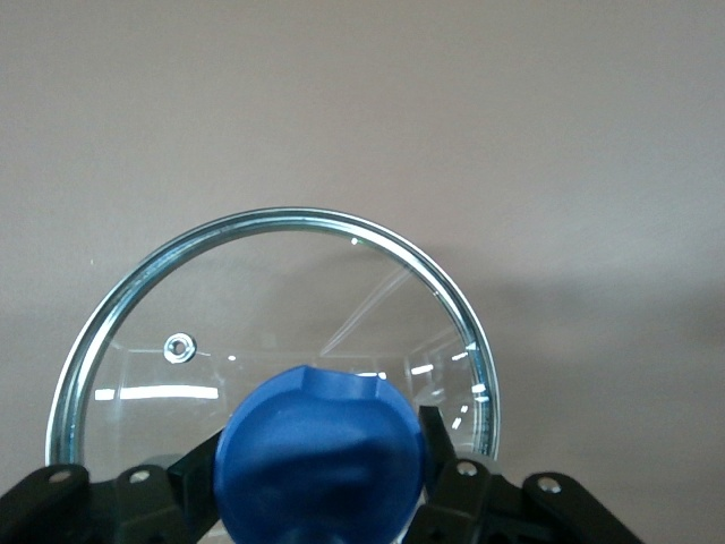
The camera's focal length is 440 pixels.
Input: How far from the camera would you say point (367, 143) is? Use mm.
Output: 312 mm
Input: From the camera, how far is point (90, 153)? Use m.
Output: 0.307 m
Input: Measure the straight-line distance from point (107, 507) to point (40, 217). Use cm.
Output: 28.4 cm
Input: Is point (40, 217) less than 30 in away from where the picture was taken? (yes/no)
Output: yes
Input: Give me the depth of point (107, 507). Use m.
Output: 0.099 m
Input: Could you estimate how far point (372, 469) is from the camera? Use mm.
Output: 117 mm
